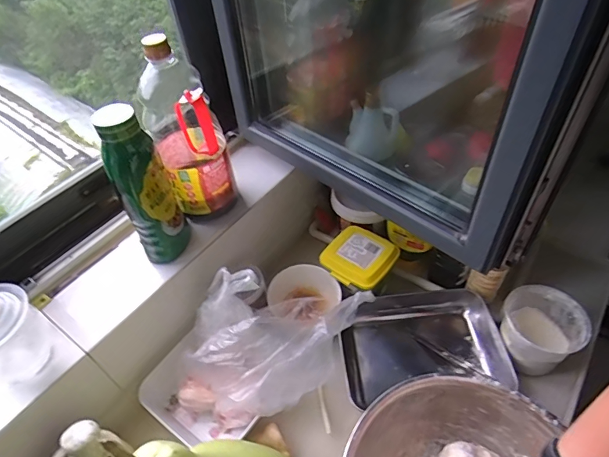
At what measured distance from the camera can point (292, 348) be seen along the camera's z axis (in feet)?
1.841

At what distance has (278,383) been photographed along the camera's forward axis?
601 millimetres

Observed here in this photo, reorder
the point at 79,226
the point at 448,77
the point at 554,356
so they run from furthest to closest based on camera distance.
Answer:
the point at 448,77 > the point at 79,226 > the point at 554,356

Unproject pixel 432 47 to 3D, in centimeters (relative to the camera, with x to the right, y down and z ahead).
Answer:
(31.7, -44.8, 104.6)

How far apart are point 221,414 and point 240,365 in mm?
121

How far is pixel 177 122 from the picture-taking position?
616 millimetres

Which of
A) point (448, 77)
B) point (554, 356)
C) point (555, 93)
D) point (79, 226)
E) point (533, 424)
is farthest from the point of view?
point (448, 77)

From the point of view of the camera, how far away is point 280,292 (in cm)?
81.8

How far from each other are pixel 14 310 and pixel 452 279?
27.09 inches

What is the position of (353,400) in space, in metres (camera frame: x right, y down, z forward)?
(0.076, 0.264, 0.650)

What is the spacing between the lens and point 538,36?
0.323m

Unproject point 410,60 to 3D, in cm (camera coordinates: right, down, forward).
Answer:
(27.5, -43.7, 109.6)

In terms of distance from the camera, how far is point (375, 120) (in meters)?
0.718

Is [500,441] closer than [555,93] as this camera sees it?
No

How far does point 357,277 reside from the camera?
0.733 metres

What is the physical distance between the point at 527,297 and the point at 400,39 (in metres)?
0.673

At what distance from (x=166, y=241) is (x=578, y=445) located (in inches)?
22.82

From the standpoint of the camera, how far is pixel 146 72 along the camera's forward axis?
0.576m

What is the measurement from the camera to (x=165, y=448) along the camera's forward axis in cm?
34.8

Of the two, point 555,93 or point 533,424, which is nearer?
point 555,93

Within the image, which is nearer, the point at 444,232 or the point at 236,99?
the point at 444,232

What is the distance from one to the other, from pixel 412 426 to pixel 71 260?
0.590 m

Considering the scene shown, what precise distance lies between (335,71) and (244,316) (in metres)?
0.483
